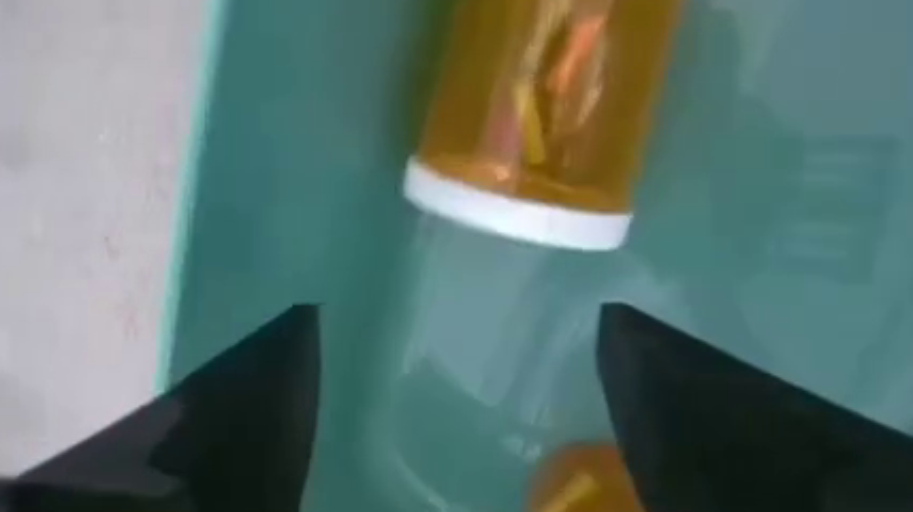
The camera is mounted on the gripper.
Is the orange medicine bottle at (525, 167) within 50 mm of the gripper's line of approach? Yes
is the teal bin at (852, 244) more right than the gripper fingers Yes
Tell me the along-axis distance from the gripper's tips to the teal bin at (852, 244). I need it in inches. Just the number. 1.3
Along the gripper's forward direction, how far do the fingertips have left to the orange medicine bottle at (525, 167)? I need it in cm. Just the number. 2.1
